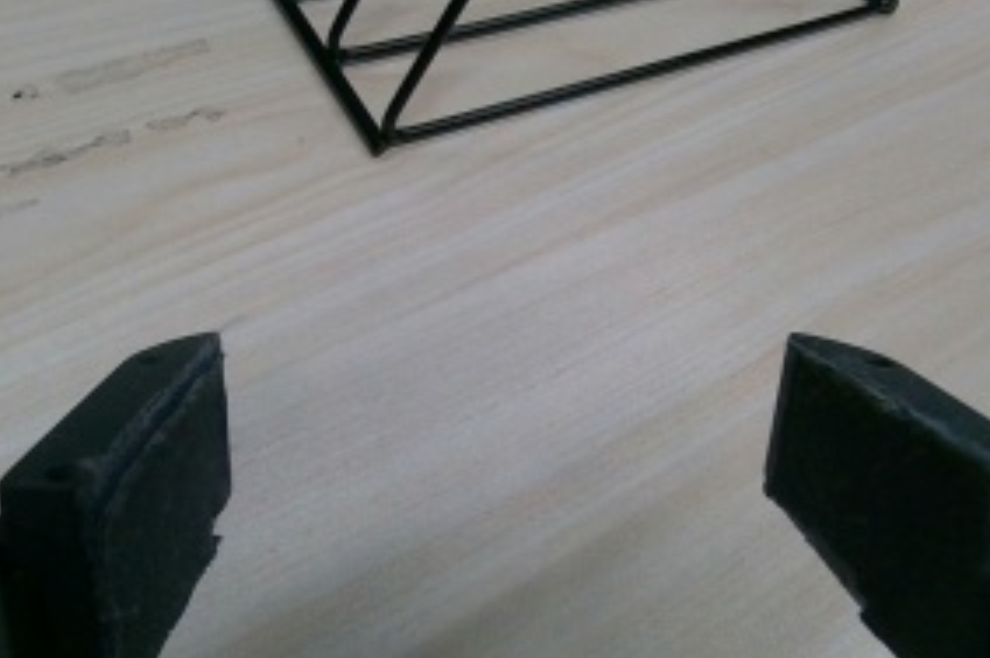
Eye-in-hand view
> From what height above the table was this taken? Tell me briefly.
It's 5.4in up.
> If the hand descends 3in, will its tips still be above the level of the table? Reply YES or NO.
NO.
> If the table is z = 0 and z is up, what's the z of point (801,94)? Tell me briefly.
It's 0.0in up.
